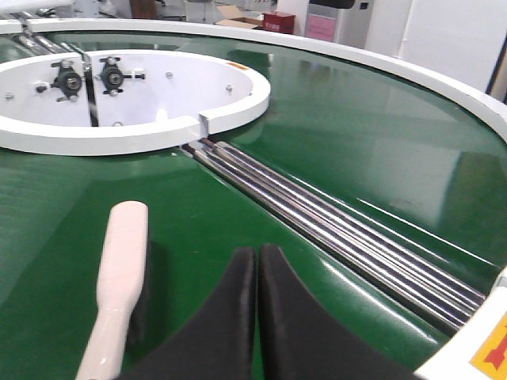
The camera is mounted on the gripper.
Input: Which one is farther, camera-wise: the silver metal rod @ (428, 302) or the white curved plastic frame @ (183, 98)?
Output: white curved plastic frame
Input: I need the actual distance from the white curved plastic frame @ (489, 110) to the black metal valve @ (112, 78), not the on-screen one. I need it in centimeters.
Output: 94.3
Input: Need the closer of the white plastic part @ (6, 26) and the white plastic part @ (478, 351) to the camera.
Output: white plastic part @ (478, 351)
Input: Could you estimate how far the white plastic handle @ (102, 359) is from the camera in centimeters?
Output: 24.3
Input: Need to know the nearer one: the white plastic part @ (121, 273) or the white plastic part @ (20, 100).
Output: white plastic part @ (121, 273)
